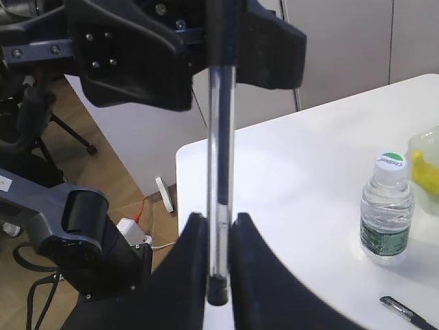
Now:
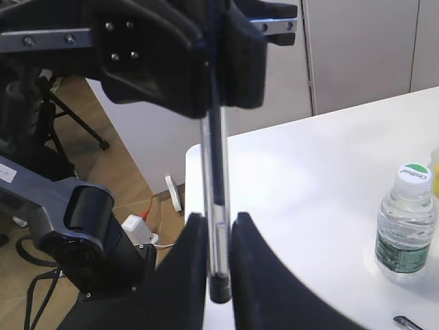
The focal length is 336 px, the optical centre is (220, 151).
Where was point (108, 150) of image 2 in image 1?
[96, 155]
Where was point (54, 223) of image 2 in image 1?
[52, 227]
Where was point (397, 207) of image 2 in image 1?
[377, 194]
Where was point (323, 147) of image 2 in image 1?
[308, 141]
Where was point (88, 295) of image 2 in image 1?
[88, 296]
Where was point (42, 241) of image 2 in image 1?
[42, 246]
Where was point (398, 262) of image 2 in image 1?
[382, 245]
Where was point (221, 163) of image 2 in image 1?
moved
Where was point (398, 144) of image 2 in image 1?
[378, 134]
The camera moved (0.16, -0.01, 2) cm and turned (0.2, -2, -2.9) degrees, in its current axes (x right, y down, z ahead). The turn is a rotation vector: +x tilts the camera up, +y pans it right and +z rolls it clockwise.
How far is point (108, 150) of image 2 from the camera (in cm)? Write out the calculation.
Same point in image 1: (96, 155)
Lens distortion: small
Corrected for the turn = (96, 155) rotated by (-0.2, 2, 2.9) degrees = (109, 150)
Shift in x = 109 - 108 = 1 px, too small to triangulate
Depth ≈ 230.2 cm
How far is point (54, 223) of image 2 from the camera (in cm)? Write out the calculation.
Same point in image 1: (52, 227)
Lens distortion: small
Corrected for the turn = (52, 227) rotated by (-0.2, 2, 2.9) degrees = (63, 219)
Shift in x = 63 - 54 = 9 px, too small to triangulate
Depth ≈ 41.0 cm
